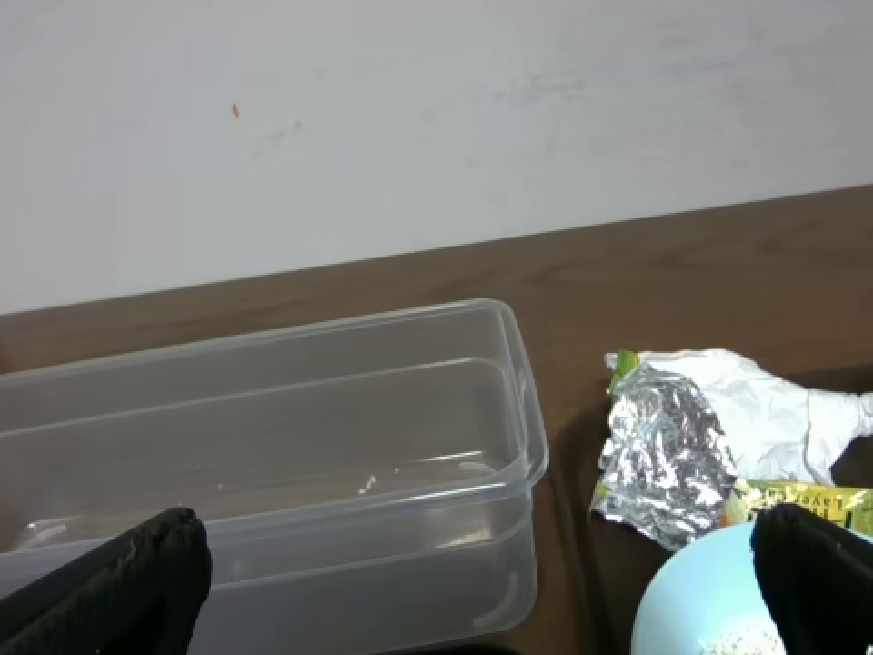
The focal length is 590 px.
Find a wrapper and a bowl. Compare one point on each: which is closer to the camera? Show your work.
Wrapper: at (692, 457), depth ~ 29.0 cm
Bowl: at (746, 601), depth ~ 22.6 cm
Comparison: 22.6 < 29.0
Closer to the camera: bowl
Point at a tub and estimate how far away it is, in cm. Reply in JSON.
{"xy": [220, 457], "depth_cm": 34.4}
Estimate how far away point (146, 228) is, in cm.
58.3
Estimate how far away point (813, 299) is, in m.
0.433
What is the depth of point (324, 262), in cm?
60.9
